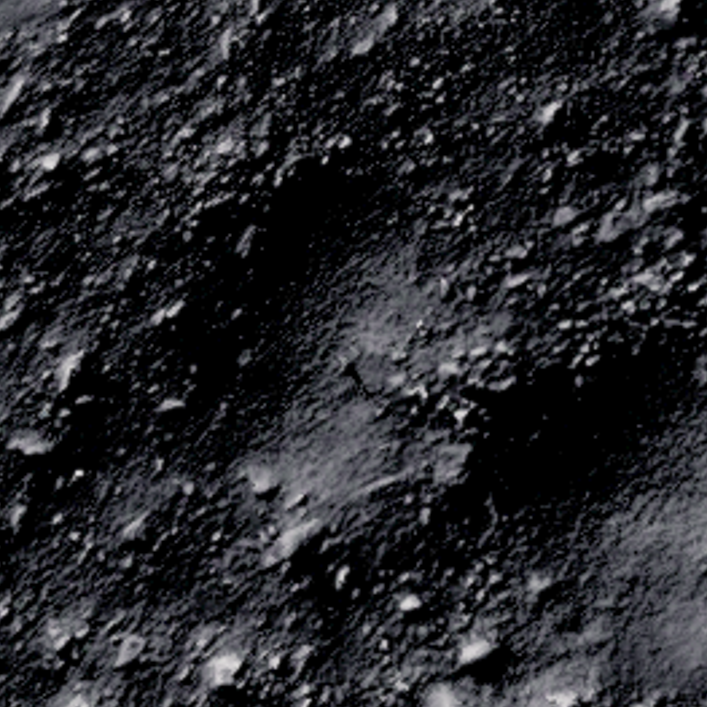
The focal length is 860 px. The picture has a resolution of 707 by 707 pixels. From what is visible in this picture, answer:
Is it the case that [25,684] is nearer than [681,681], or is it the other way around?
[681,681]

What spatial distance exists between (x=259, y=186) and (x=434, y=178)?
0.61 metres

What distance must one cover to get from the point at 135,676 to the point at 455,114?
1.92m

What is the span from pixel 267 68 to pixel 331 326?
109 centimetres

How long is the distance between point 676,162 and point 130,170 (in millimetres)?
1877

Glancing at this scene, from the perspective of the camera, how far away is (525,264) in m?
2.58

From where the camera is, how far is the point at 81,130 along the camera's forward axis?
10.6 feet

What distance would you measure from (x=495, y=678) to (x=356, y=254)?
122cm

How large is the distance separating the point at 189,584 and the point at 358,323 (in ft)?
2.86

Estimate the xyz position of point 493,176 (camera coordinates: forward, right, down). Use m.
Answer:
(2.70, 0.44, -0.58)

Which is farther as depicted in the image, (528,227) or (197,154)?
(197,154)

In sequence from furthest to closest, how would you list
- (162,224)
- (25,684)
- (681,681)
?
1. (162,224)
2. (25,684)
3. (681,681)

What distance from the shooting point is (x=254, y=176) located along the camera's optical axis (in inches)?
116

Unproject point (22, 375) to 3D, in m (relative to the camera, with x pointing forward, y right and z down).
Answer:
(2.91, -1.11, 0.05)

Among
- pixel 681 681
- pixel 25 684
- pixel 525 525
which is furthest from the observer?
pixel 25 684

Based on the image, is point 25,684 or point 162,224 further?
point 162,224

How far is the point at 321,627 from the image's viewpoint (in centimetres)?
241

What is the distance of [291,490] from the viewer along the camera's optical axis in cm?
255

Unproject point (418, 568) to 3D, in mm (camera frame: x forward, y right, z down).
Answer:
(2397, 162, 528)

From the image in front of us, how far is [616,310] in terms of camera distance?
97.4 inches

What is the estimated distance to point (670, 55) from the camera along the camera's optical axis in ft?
8.78

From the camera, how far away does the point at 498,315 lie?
8.38 feet

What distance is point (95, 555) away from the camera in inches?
104
